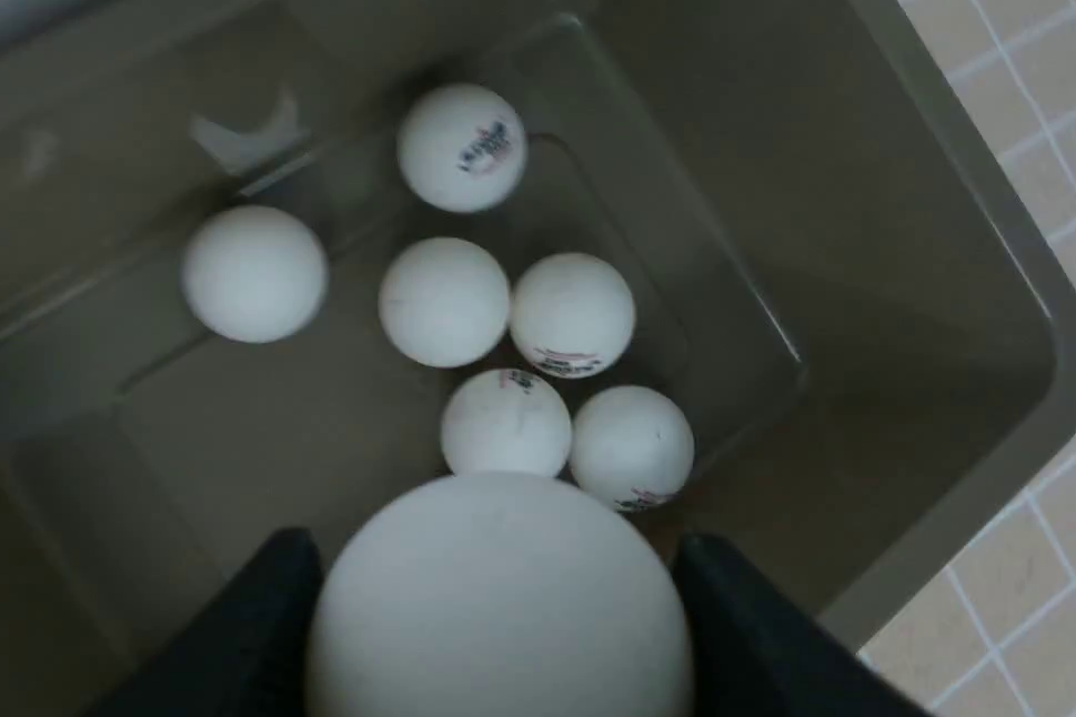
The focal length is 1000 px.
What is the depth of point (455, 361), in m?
0.31
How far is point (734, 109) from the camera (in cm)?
33.7
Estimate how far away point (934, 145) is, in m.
0.29
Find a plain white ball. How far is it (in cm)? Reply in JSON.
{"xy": [498, 634], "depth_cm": 8.9}
